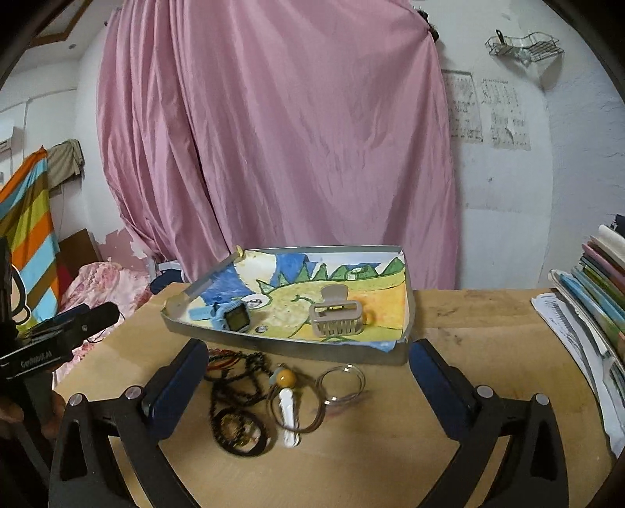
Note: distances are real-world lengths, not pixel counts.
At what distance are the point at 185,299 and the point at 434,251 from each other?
30.65 inches

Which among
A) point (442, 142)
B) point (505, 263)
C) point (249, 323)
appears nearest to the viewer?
point (249, 323)

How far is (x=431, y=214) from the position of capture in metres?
0.731

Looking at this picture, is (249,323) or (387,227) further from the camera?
(387,227)

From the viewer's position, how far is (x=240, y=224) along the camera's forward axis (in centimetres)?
92.7

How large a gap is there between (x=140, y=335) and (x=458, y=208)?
1004 mm

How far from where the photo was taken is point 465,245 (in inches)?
31.13

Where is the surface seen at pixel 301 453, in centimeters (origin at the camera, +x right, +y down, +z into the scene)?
(-0.6, 14.8, 15.6)

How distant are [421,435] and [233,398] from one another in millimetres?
182

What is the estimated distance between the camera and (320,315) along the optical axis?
269 millimetres

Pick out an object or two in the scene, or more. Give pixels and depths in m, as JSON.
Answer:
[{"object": "pendant", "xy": [287, 398], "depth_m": 0.199}, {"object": "tray", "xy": [296, 345], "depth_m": 0.240}, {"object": "blue watch", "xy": [234, 314], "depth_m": 0.293}, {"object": "table", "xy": [488, 324], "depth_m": 0.237}]

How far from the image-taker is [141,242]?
3.488ft

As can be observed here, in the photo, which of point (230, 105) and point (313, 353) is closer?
point (313, 353)

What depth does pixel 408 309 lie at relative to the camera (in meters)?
0.261

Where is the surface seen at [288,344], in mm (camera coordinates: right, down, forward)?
(-22, 75, 243)

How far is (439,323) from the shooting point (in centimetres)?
26.4

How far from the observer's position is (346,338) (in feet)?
0.874

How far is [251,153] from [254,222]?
0.287 metres
